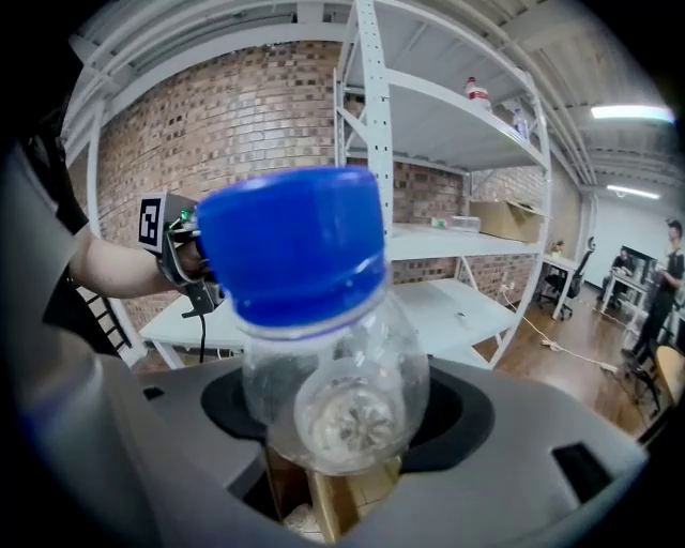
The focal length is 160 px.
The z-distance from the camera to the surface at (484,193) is 94.6 cm.
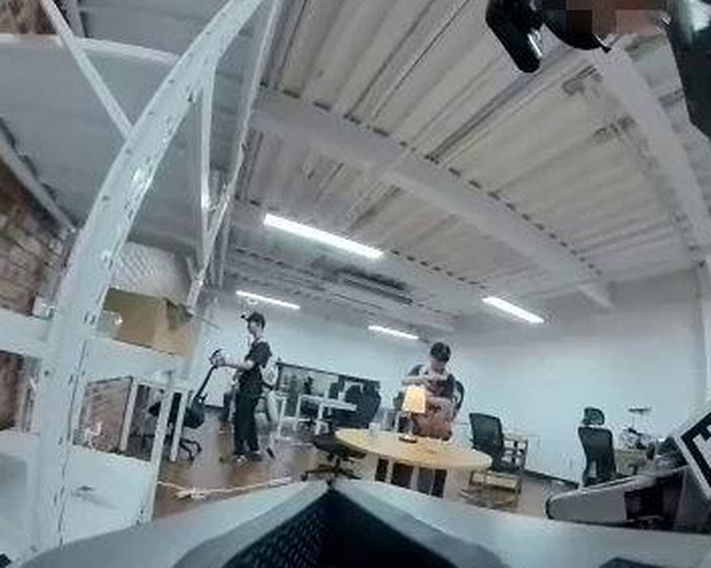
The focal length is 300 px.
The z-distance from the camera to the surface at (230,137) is 106.9 cm.
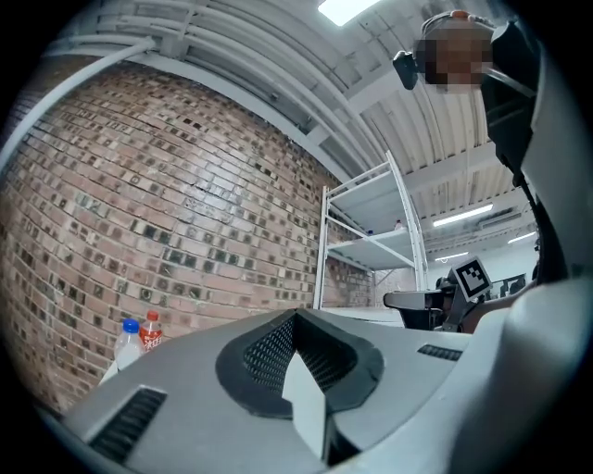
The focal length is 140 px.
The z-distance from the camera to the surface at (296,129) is 127.4 cm.
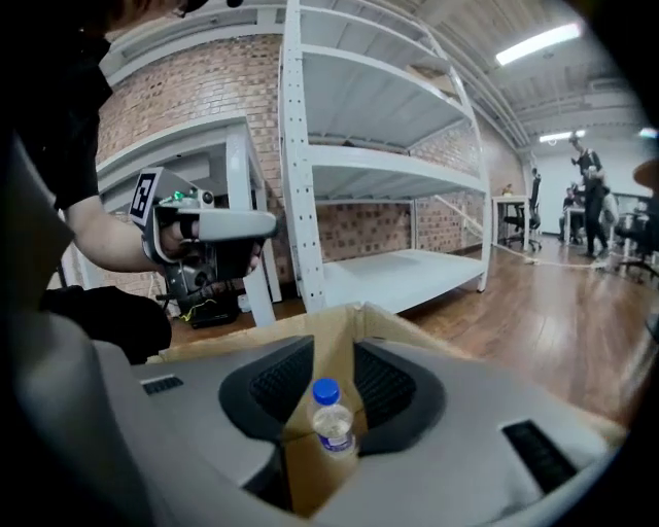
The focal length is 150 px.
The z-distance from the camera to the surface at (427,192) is 77.0 cm.
